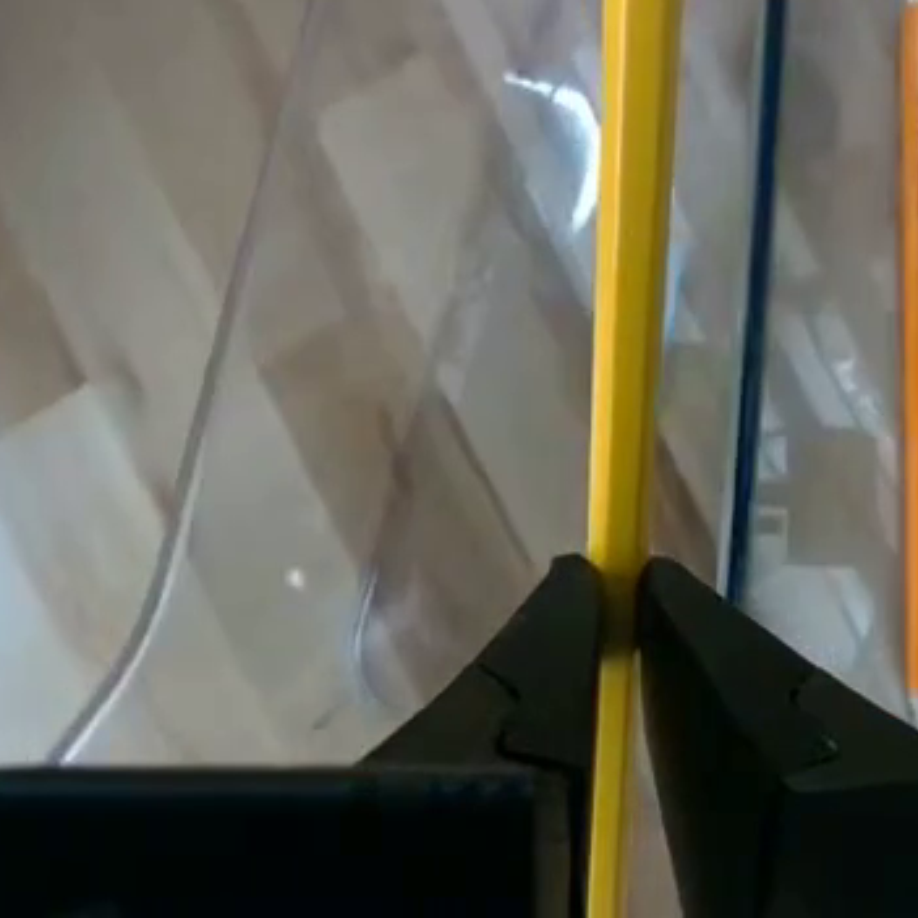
If the aim is to nudge the yellow pencil at (634, 265) so it ends up further from the orange pencil at (916, 343), should the gripper contact the yellow pencil at (634, 265) on its right or left side from the camera's perspective?
a. right
b. left
Answer: a
A bar sliding in from the right side of the image would reach which one last, the orange pencil at (916, 343) or the yellow pencil at (634, 265)?
a. the orange pencil
b. the yellow pencil
Answer: b
Suppose a cable pulls the orange pencil at (916, 343) and the yellow pencil at (634, 265) toward the lens at the same speed. Does the yellow pencil at (634, 265) arrive first?
a. no
b. yes
Answer: b
